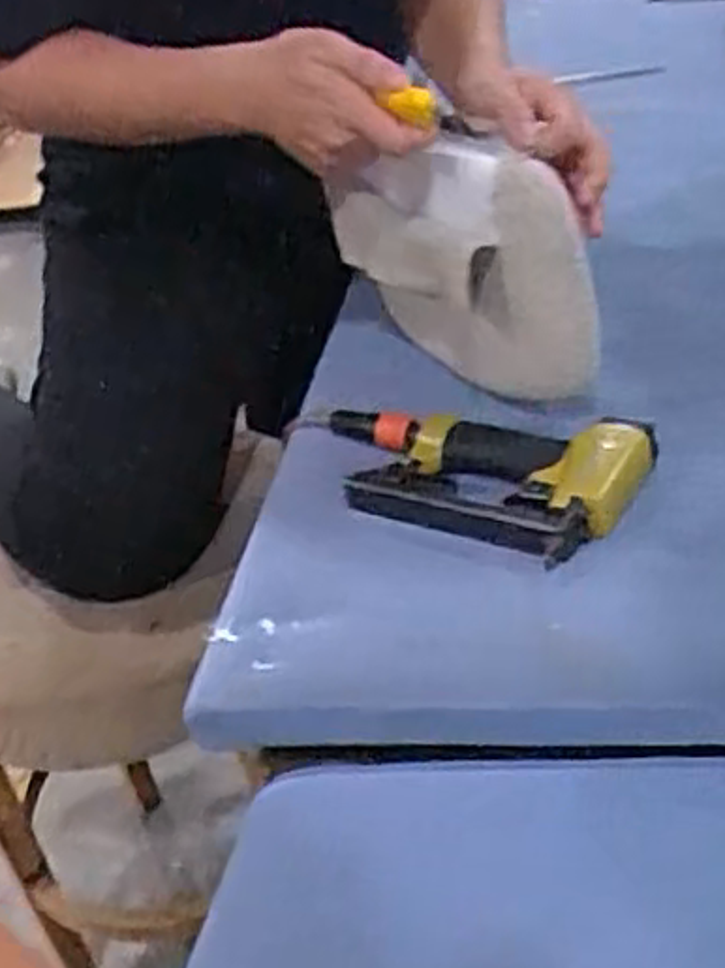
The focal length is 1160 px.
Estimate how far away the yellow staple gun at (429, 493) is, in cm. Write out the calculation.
Edge pixels: (328, 428), (657, 438)
True size ≈ 24.0 cm
Apparent size = √((657 - 328)² + (438 - 428)²) = 329 px
Depth = focal length · true size / apparent size = 1160 · 24.0 / 329 = 84.6 cm
